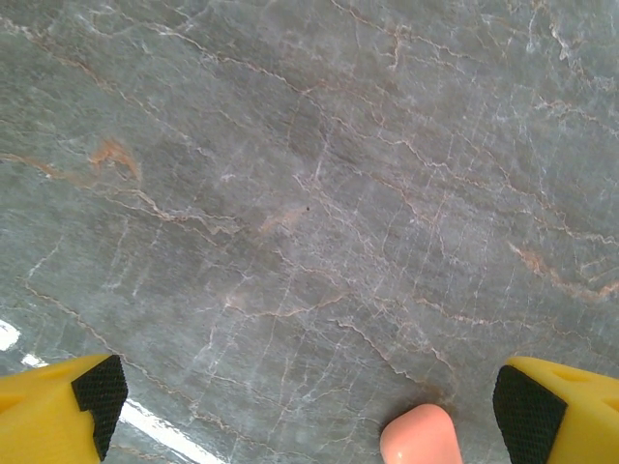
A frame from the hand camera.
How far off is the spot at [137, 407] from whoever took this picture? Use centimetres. approximately 17.5 centimetres
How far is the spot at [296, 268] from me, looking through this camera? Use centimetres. approximately 18.8 centimetres
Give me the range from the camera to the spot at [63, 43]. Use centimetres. approximately 14.4 centimetres
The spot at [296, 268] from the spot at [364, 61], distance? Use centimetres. approximately 10.5 centimetres
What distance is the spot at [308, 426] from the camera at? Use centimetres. approximately 20.5 centimetres
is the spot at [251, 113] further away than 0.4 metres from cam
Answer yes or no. no
